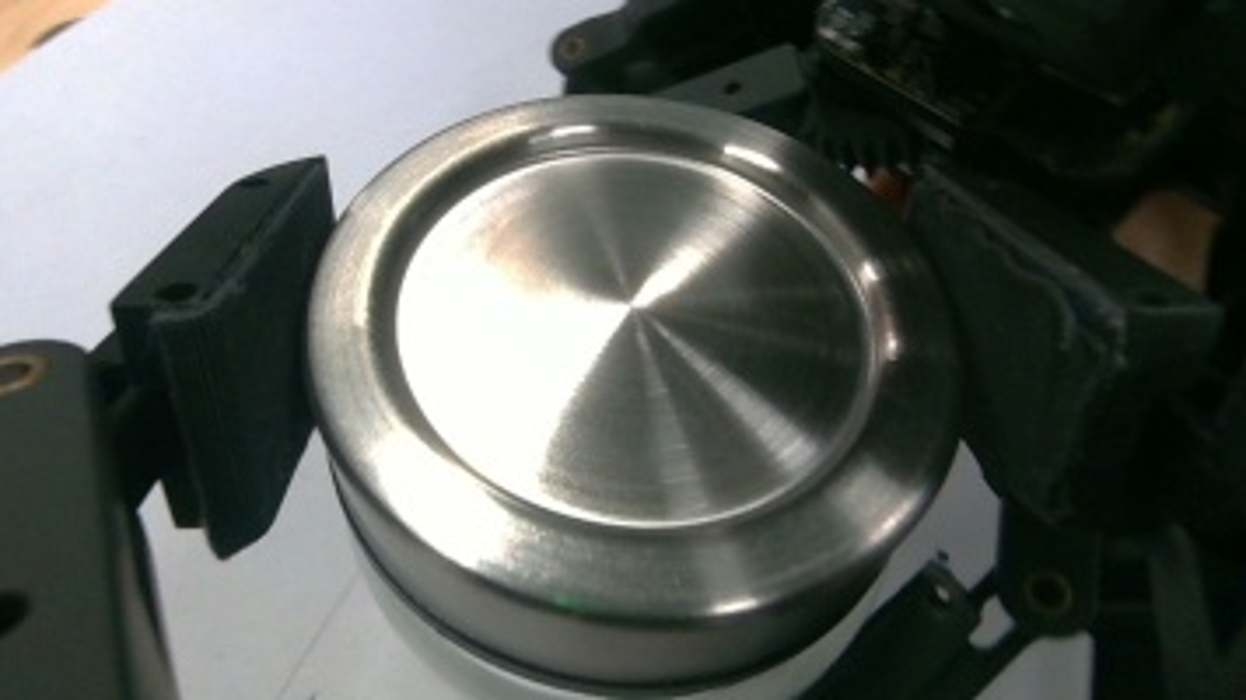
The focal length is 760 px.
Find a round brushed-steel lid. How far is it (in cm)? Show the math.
Pixel: (628, 341)
Edge pixels: (320, 392), (950, 392)
Size in the image = 950 − 320 = 630 px
True size ≈ 6.4 cm
Distance = focal length × true size / size in the image = 760 × 6.4 / 630 = 7.7 cm
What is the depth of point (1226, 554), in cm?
6.3
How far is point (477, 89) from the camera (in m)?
0.37
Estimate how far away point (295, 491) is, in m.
0.24
